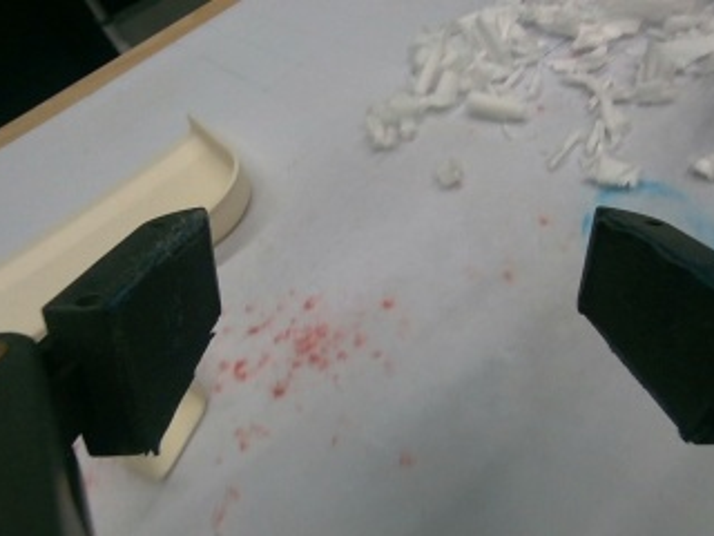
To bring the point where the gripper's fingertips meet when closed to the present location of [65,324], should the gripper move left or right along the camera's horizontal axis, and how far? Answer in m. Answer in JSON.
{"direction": "left", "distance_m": 0.050}

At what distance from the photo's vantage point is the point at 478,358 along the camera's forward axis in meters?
0.162

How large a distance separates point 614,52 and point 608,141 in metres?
0.065

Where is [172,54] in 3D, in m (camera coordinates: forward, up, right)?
(0.387, 0.168, -0.145)

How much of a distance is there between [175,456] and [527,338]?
0.419 ft

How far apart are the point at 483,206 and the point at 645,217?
4.39 inches

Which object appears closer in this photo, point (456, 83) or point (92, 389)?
point (92, 389)

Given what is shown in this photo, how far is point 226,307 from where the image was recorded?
0.681 ft

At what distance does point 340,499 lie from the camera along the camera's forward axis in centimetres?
14.7

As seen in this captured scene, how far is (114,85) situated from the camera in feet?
1.255

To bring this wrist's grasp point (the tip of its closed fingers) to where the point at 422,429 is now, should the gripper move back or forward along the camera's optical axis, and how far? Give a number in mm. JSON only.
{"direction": "forward", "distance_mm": 45}

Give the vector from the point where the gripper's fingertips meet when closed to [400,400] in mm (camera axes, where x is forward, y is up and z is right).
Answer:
(53, -49, 6)

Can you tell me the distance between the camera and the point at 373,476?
5.85 inches

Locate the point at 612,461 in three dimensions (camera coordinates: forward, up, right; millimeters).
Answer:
(132, -54, 72)

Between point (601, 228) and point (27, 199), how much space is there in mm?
338

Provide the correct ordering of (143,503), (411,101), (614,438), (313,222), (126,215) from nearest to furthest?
(614,438) → (143,503) → (313,222) → (411,101) → (126,215)

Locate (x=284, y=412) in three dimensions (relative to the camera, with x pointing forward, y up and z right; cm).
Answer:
(17.0, -5.0, -2.5)

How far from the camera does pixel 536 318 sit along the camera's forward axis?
0.164 m

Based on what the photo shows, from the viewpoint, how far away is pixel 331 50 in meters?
0.318

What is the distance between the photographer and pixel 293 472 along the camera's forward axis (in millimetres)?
156

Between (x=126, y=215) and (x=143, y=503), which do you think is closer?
(x=143, y=503)

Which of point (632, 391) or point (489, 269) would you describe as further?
point (489, 269)

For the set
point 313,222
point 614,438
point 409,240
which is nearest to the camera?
point 614,438

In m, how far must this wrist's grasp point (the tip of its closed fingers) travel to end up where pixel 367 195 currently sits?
0.121

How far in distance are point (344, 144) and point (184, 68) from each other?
7.38 inches

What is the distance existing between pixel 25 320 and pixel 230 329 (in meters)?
0.115

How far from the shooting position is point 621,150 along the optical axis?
0.198 metres
